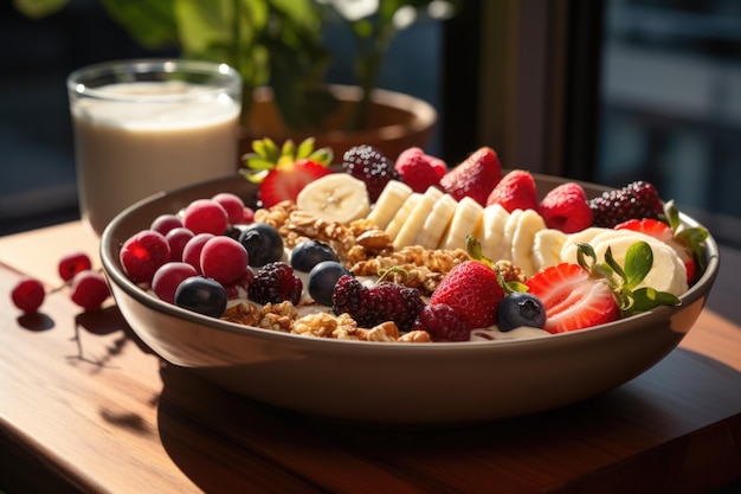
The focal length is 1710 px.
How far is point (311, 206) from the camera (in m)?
0.69
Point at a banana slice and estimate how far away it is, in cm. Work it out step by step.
Pixel: (662, 260)
Opposite edges: (598, 235), (687, 284)
Size in pixels = √((687 − 598)² + (284 − 235)²) = 102 px
Physical size ≈ 3.6 cm
Depth = focal length × physical size ÷ size in pixels = 1710 × 3.6 ÷ 102 = 60.4 cm
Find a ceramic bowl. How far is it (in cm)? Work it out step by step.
Pixel: (394, 365)
Opposite edges: (129, 322), (664, 355)
Size in pixels = √((664 − 129)² + (355 − 322)²) = 536 px
Physical size ≈ 17.2 cm
Depth = focal length × physical size ÷ size in pixels = 1710 × 17.2 ÷ 536 = 54.9 cm
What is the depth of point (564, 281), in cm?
59.7
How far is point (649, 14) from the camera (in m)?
1.20
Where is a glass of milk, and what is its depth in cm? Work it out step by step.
Pixel: (150, 129)
Opposite edges: (77, 167), (240, 84)
Size in pixels = √((240 − 77)² + (167 − 84)²) = 183 px
Physical size ≈ 8.6 cm
Depth = focal length × physical size ÷ size in pixels = 1710 × 8.6 ÷ 183 = 80.4 cm
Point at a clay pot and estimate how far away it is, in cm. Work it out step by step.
Pixel: (381, 130)
Opposite edges: (249, 123), (436, 121)
Size in pixels = √((436 − 249)² + (123 − 121)²) = 187 px
Physical size ≈ 11.2 cm
Depth = focal length × physical size ÷ size in pixels = 1710 × 11.2 ÷ 187 = 102.4 cm
